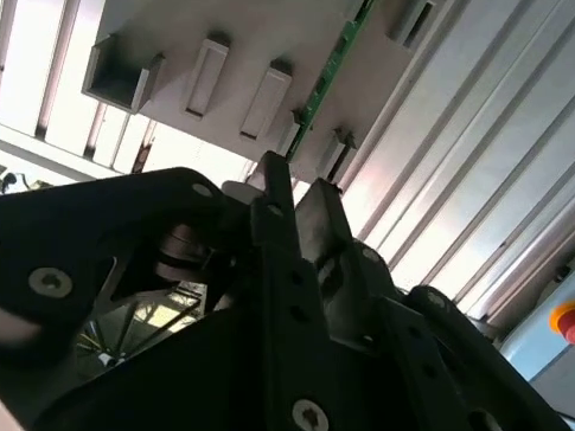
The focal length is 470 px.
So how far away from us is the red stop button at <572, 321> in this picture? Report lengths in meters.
About 0.398 m
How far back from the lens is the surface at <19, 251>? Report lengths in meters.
About 0.074 m
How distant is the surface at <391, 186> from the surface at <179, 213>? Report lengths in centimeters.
About 30.9 cm
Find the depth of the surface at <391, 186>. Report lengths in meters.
About 0.392 m
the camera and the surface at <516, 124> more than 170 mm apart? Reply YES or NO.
YES
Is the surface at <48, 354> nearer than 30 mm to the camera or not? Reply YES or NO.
NO
